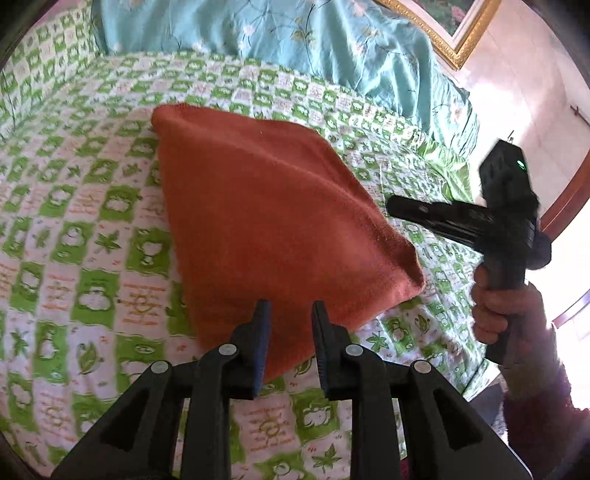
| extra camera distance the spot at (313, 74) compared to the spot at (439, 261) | 0.136 metres |
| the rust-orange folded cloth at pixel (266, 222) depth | 0.176 metres |
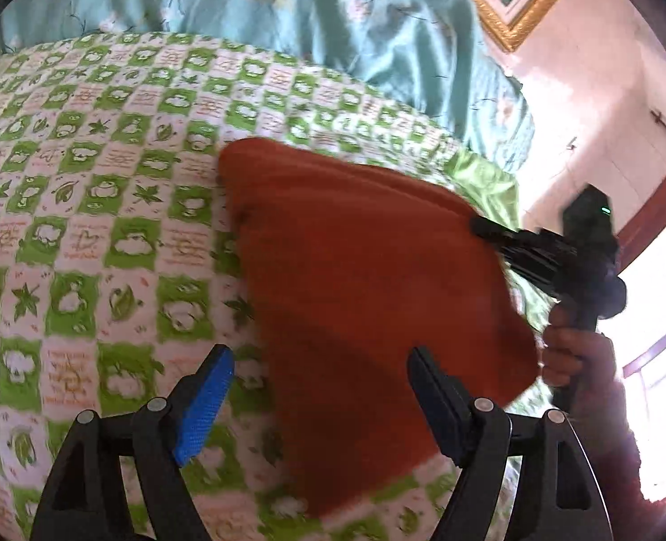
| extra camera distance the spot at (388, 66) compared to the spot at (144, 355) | 0.260 metres |
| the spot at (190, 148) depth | 0.234 metres |
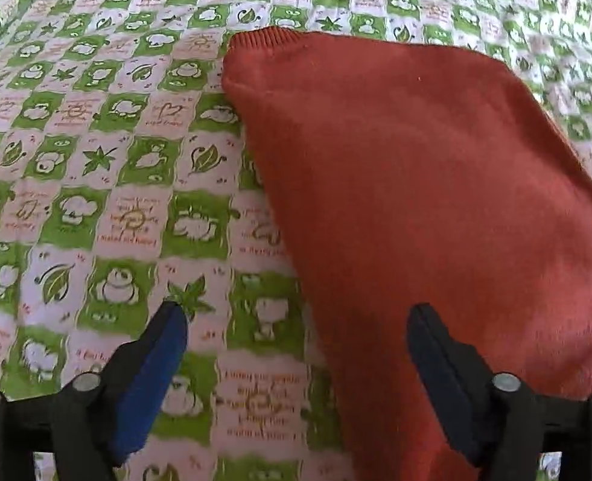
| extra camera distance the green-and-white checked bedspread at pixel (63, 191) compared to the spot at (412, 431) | 0.080 metres |
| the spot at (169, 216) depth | 0.208 metres |
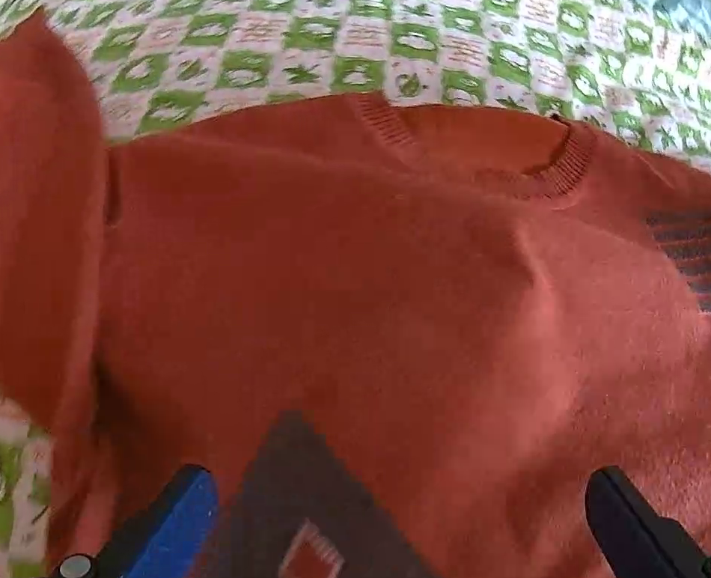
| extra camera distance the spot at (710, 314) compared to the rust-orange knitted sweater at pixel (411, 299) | 0.050 metres |
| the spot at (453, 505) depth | 0.143 metres |
